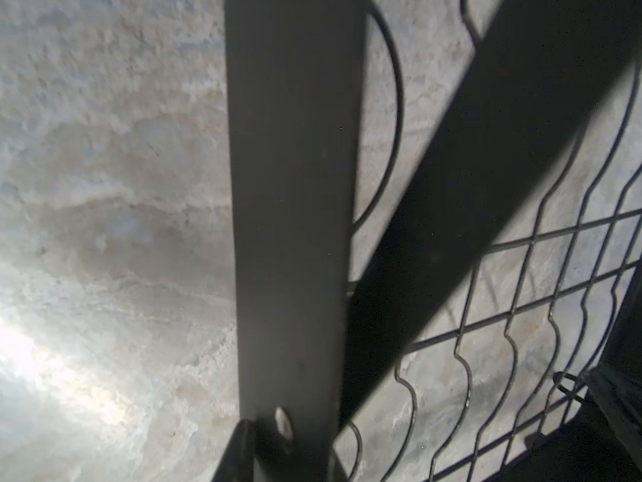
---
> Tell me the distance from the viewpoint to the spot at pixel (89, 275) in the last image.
94mm
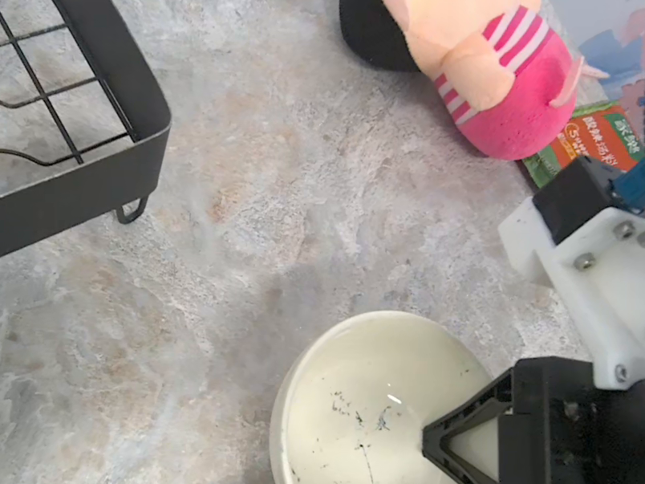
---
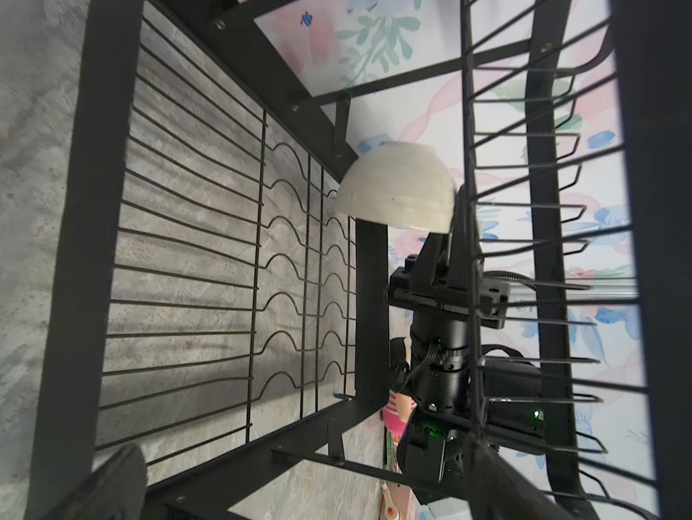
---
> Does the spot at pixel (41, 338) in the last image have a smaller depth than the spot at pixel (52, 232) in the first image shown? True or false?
False
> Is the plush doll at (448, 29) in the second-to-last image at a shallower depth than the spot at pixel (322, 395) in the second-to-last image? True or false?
False
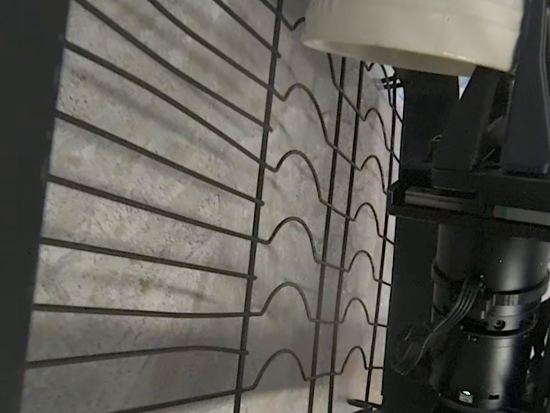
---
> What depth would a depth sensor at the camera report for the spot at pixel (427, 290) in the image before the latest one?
297mm
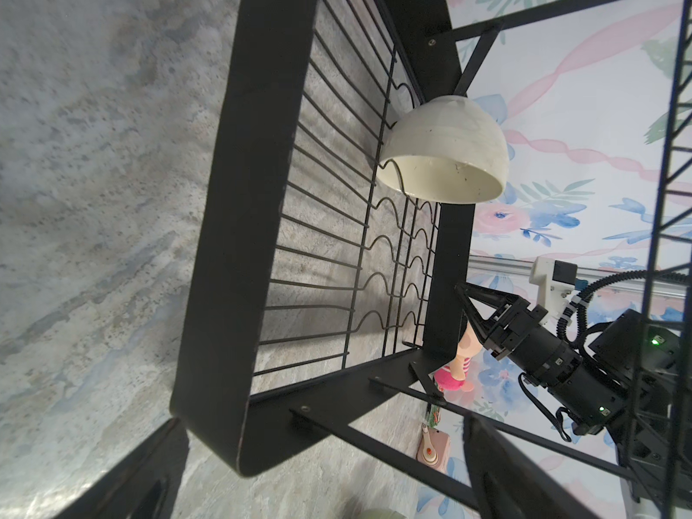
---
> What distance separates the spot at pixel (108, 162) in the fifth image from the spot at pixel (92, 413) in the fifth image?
99mm
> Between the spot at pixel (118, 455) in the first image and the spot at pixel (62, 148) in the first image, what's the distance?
105mm
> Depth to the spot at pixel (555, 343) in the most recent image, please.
371mm
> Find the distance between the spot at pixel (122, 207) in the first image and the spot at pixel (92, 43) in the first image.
41mm
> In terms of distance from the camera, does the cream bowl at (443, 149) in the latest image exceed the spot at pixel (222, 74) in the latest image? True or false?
True
